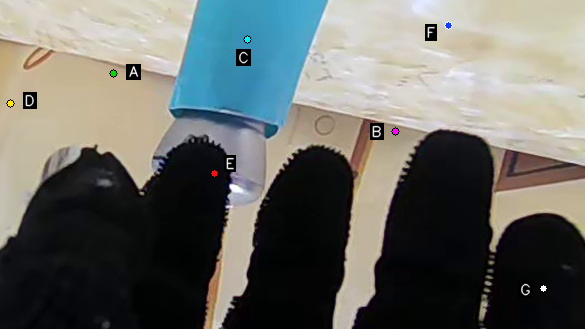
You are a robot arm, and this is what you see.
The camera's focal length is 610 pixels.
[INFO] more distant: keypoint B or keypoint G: Keypoint B.
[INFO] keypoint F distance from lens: 0.249 m.
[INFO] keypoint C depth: 0.187 m.
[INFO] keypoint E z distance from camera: 0.126 m.
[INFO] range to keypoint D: 0.480 m.
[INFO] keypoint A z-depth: 0.480 m.
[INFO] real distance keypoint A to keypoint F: 0.308 m.
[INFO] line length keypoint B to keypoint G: 0.330 m.
